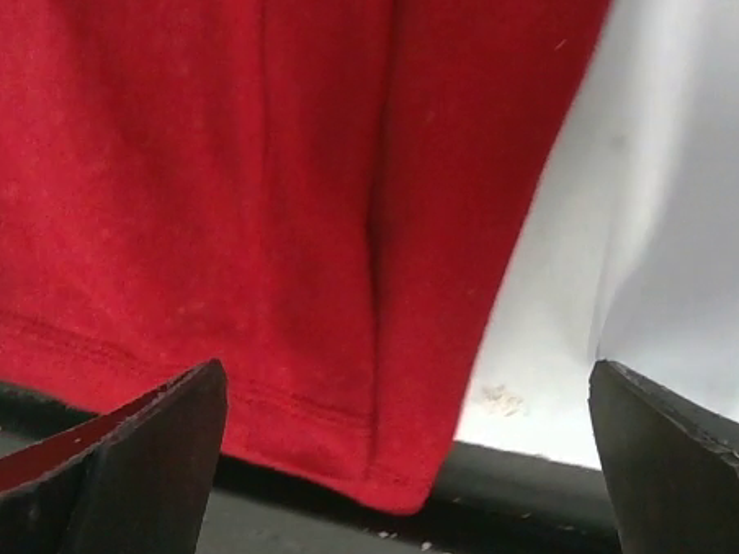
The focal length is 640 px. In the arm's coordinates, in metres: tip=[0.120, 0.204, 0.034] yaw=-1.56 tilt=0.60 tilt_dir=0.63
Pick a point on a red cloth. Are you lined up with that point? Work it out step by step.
Red cloth: pixel (247, 138)
Going straight down, the gripper lands at: (425, 337)
Offset right in the image ≈ -0.044 m
Offset up in the image ≈ 0.048 m
Image right, in the arm's axes = (cos(yaw), sin(yaw)) = (cos(-1.56), sin(-1.56)) = (0.011, -1.000)
Image up, in the arm's axes = (-sin(yaw), cos(yaw)) = (1.000, 0.011)
Move = offset right · image right + offset up · image up = -0.044 · (0.011, -1.000) + 0.048 · (1.000, 0.011) = (0.048, 0.045) m
Target = tip + move = (0.120, 0.204) + (0.048, 0.045) = (0.168, 0.249) m
Distance to move = √(0.048² + 0.045²) = 0.066 m
Lined up (within 0.02 m)? 0.066 ≥ 0.02, so no
